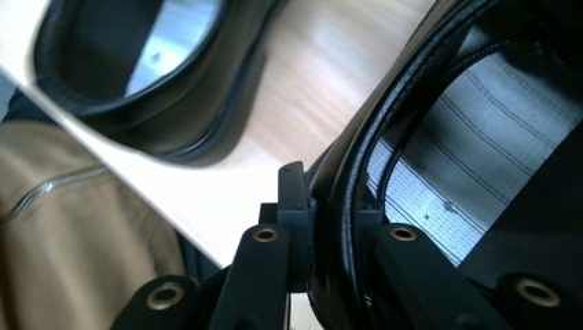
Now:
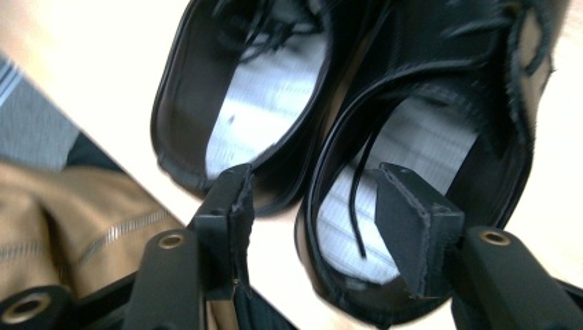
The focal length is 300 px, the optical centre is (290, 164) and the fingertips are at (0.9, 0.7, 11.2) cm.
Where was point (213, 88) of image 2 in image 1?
[134, 20]
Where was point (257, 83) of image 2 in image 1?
[188, 20]
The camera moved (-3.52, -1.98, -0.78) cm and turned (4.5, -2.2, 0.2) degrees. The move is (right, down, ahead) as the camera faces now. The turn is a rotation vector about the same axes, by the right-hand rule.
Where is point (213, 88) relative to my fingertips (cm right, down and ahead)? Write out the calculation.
In image 1: (134, 20)
Lens distortion: small
Without the rotation = (134, 20) rotated by (-4.5, 2.2, -0.2) degrees = (153, 51)
Disparity in x = 153 - 213 = -60 px
Pixels from centre = 153 - 290 = -137 px
Depth = (focal length × move right - pixels from centre × move ahead) / disparity = (300 × (-3.52) - (-137) × (-0.78)) / (-60) = (-1056 - 106.86) / (-60) = -1162.86 / (-60) = 19.4 cm
Right of the camera = (x - centre x) × depth / focal length = (213 - 290) × 19.4 / 300 = -5.0 cm
Down from the camera = (y - centre y) × depth / focal length = (88 - 164) × 19.4 / 300 = -4.9 cm
Offset = (right, down, depth) - fingertips = (-5.0, -4.9, 19.4) - (0.9, 0.7, 11.2) = (-5.9, -5.6, 8.2) cm
Is that point where the fingertips would close? no
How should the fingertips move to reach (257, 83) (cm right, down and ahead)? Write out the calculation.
In image 1: (188, 20)
Lens distortion: small
Without the rotation = (188, 20) rotated by (-4.5, 2.2, -0.2) degrees = (203, 50)
Disparity in x = 203 - 257 = -54 px
Pixels from centre = 203 - 290 = -87 px
Depth = (focal length × move right - pixels from centre × move ahead) / disparity = (300 × (-3.52) - (-87) × (-0.78)) / (-54) = (-1056 - 67.86) / (-54) = -1123.86 / (-54) = 20.8 cm
Right of the camera = (x - centre x) × depth / focal length = (257 - 290) × 20.8 / 300 = -2.3 cm
Down from the camera = (y - centre y) × depth / focal length = (83 - 164) × 20.8 / 300 = -5.6 cm
Offset = (right, down, depth) - fingertips = (-2.3, -5.6, 20.8) - (0.9, 0.7, 11.2) = (-3.2, -6.3, 9.6) cm
Is that point where the fingertips would close? no
